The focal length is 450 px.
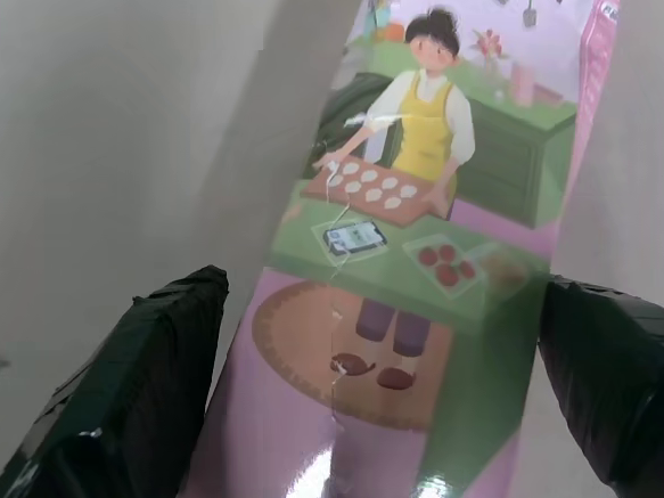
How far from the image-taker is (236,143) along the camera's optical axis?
0.143 m

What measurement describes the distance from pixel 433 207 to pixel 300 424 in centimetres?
4.4

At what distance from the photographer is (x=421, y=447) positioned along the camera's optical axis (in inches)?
2.81

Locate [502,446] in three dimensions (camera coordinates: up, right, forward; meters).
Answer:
(-0.033, 0.028, 0.074)

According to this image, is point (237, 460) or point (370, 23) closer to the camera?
point (237, 460)

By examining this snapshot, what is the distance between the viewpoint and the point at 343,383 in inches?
2.85

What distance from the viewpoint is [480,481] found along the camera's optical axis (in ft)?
0.236

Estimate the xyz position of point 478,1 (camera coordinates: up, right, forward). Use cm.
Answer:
(5.4, 3.2, 9.7)

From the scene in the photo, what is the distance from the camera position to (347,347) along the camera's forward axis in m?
0.074

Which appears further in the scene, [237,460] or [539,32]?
[539,32]

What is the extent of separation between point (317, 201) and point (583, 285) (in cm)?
5.2

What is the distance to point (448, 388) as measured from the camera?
0.244 feet

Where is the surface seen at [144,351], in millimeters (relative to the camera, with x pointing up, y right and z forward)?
(-15, -27, 64)

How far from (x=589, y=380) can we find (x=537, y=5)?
3.12 inches

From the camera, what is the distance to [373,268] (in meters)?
0.078

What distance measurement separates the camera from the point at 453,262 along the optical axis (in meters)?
0.081

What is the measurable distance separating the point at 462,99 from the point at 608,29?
0.048 metres

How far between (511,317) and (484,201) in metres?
0.022

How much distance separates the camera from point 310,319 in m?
0.075
